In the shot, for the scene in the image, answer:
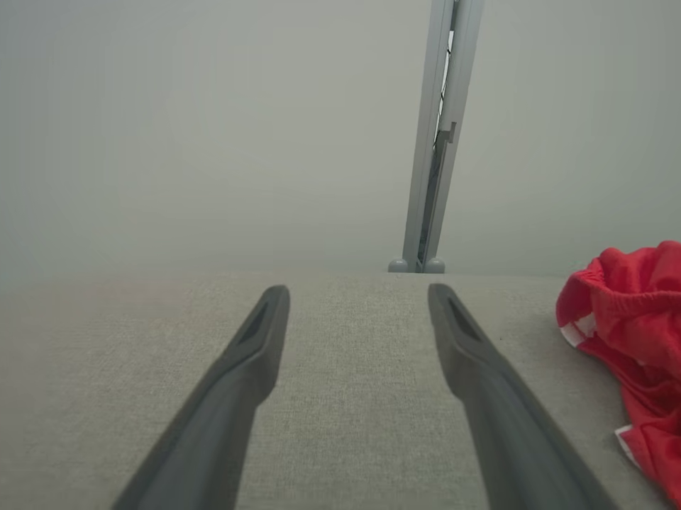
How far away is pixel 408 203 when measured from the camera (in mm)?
629

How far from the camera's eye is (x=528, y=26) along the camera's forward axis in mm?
497

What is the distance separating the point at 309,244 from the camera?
0.675m

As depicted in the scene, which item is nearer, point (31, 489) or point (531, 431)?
point (531, 431)

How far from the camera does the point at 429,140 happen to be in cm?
58.0

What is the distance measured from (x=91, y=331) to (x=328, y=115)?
0.438 meters

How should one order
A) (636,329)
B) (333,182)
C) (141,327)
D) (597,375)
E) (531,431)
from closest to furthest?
(531,431) → (636,329) → (597,375) → (141,327) → (333,182)

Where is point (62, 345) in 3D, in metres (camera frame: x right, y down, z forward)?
(-0.224, 0.073, 0.285)

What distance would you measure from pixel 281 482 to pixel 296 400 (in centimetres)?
5.4

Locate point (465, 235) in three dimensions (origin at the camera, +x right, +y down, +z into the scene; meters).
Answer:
(0.241, -0.038, 0.659)

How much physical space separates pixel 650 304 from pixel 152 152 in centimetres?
68.8

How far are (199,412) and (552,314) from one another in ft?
1.125

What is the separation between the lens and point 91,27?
531mm

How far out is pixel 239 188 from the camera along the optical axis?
2.078 feet

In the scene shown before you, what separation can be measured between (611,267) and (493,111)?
0.404 meters

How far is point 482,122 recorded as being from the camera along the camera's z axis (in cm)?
56.4

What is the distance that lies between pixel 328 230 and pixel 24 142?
543 millimetres

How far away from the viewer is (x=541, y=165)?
586 mm

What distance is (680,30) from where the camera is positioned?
0.475m

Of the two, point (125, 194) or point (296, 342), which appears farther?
point (125, 194)

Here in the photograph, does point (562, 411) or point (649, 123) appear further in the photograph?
point (649, 123)

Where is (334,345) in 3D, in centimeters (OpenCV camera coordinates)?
(-0.5, 7.2, 27.6)

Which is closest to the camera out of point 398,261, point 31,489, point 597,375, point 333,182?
point 31,489
